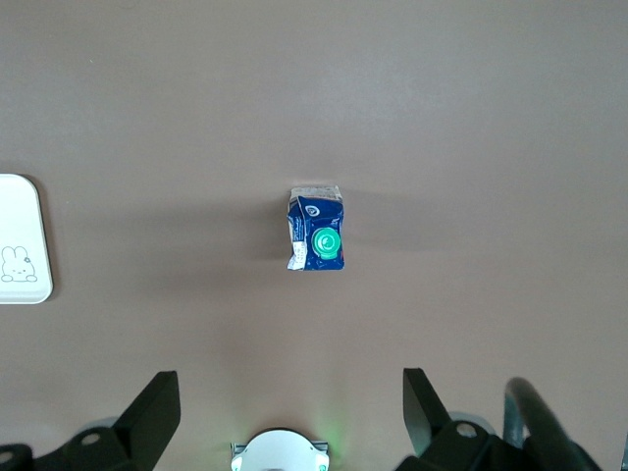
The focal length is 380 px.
What distance is the spot at pixel x=589, y=365 from the camera at? Report lengths in cm. 69.7 cm
From the camera's point of view, is the milk @ x=316, y=242 more than 100 cm away? no
How far away from the viewer does the spot at pixel x=300, y=261 sit? Report lengths in cm. 43.6 cm
what is distance of the spot at pixel x=322, y=30 to the camera
Report lengths in cm. 55.8 cm
The spot at pixel x=452, y=175 — depth? Report lengths in cm. 61.1 cm
I want to know how far the spot at pixel x=486, y=309 is from the camera. Report lengths in cm. 66.8 cm
Please verify whether the lens is less than 40 cm from the spot at pixel x=272, y=414. no
